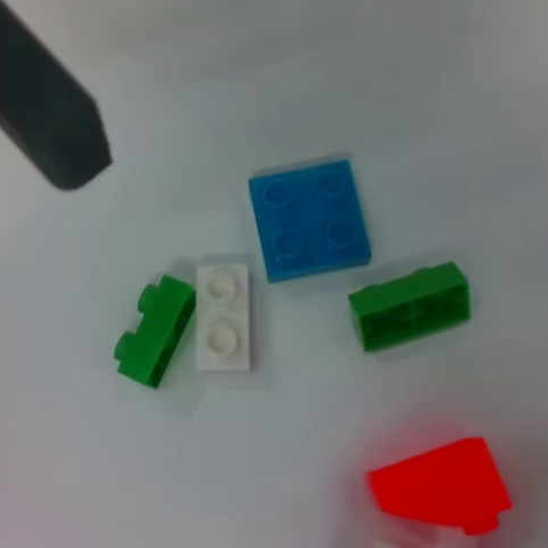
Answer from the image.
Width across the blue plate at x=309, y=218, please.
0.031m.
How much distance separates the camera from the red block at x=440, y=484?
0.181m.
